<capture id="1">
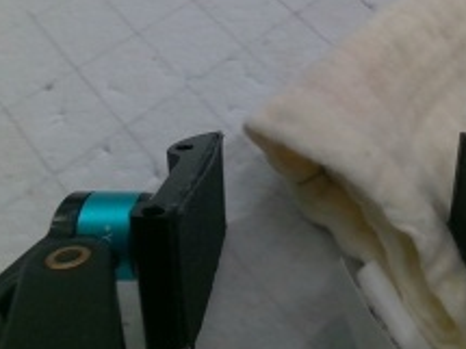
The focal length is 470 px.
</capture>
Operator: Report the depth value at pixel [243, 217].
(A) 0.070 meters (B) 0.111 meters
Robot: B
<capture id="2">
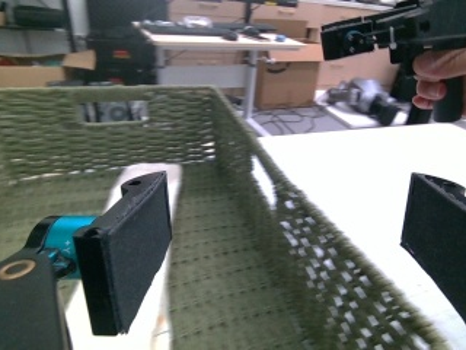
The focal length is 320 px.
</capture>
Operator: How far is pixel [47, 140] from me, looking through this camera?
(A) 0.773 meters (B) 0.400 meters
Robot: B
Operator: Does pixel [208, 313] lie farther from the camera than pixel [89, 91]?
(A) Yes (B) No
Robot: B
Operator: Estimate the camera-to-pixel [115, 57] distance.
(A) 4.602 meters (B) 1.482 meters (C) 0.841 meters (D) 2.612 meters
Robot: D
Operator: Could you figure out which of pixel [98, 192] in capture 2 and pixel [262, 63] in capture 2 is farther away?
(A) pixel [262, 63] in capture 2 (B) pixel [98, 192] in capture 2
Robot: A
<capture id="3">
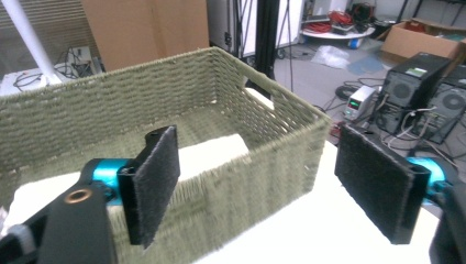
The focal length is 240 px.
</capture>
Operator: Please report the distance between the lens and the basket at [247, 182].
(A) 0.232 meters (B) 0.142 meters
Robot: A
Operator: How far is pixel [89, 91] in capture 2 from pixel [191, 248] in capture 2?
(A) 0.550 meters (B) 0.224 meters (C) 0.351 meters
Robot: B
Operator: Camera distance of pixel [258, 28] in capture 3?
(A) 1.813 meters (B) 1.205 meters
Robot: B
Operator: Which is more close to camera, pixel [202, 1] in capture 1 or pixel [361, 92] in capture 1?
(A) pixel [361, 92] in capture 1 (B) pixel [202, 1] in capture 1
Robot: A
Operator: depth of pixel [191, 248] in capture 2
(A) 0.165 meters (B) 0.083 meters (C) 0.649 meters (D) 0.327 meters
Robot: D
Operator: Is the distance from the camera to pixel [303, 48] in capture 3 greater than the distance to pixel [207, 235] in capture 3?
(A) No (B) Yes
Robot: B
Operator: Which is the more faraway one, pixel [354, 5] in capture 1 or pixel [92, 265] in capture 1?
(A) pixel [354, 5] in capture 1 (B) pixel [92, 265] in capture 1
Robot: A
